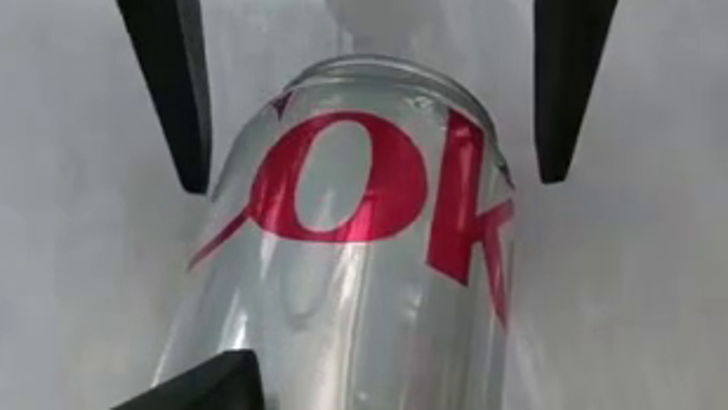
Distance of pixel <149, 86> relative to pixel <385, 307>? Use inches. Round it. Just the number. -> 3
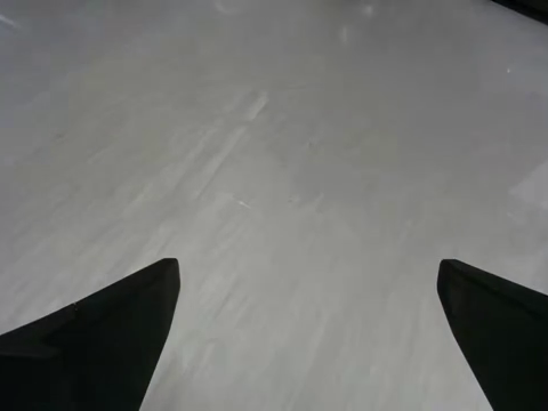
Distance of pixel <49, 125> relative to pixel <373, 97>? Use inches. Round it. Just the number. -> 9
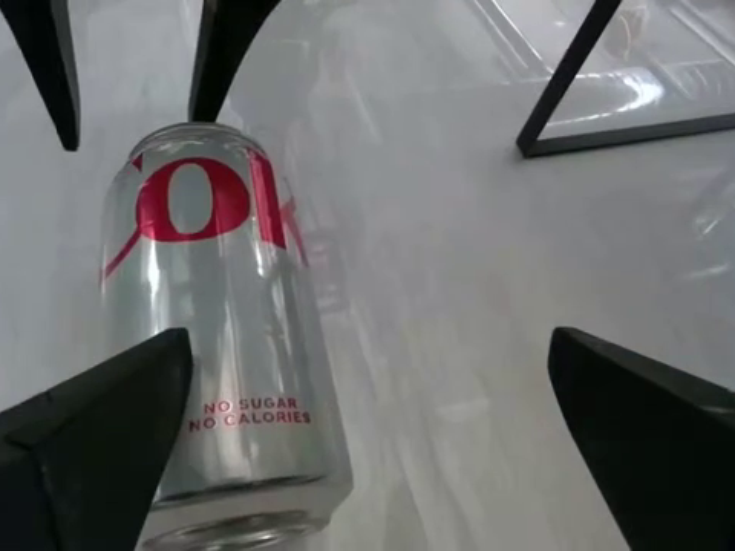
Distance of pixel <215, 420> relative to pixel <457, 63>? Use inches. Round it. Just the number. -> 11
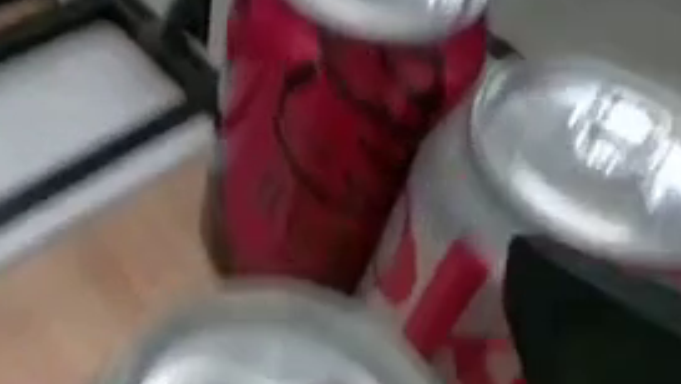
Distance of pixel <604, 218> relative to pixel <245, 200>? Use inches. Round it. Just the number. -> 4
